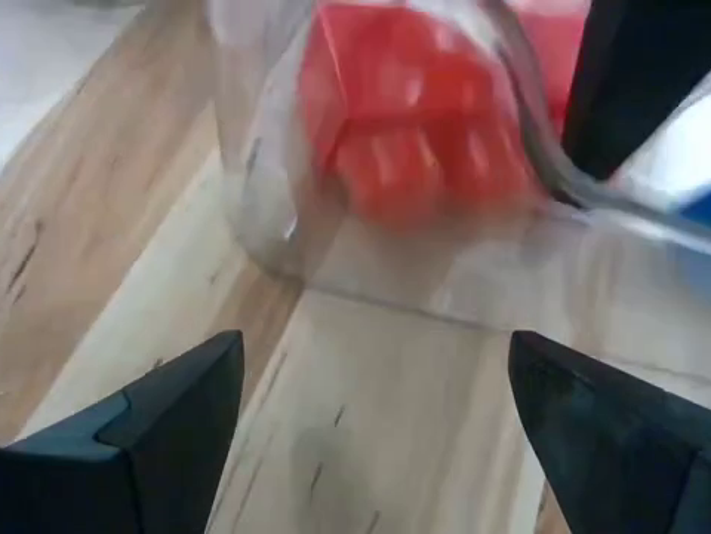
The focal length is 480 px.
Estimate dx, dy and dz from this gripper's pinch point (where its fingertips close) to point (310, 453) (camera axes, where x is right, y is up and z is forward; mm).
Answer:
(-18, -28, 13)

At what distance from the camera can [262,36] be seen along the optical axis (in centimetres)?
16.1

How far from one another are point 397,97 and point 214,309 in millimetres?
80

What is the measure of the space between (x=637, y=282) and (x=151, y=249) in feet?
0.537

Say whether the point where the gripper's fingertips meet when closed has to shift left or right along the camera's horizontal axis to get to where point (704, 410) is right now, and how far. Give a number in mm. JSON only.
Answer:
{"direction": "right", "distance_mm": 45}

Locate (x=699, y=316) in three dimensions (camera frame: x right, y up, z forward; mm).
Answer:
(127, -18, 180)

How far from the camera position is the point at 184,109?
14.5 cm

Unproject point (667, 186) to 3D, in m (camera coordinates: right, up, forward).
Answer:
(0.126, 0.033, 0.197)

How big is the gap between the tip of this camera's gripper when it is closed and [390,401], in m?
0.030

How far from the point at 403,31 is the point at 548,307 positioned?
3.85 inches

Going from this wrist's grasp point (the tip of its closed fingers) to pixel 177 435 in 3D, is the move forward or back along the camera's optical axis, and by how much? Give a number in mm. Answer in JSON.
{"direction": "back", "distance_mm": 41}

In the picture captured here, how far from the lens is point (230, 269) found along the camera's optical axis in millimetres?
132

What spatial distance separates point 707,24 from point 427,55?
0.068 metres

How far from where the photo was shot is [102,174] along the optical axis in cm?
13.0

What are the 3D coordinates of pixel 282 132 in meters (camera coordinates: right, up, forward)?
(-0.023, 0.042, 0.149)

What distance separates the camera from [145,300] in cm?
12.3

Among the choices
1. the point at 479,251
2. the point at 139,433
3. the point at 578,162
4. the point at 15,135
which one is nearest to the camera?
the point at 139,433

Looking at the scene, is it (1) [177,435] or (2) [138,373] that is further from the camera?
(2) [138,373]

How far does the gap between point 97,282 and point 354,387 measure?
0.241 ft

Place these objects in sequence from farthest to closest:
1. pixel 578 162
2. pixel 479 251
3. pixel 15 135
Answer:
pixel 479 251, pixel 15 135, pixel 578 162

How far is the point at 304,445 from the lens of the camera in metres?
0.123

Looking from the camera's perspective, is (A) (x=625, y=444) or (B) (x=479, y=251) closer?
(A) (x=625, y=444)

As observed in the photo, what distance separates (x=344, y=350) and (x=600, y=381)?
0.230ft

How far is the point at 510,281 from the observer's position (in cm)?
15.8

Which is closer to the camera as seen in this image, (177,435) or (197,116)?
(177,435)

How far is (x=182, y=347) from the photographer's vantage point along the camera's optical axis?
0.122m

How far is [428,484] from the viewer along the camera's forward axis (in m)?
0.130
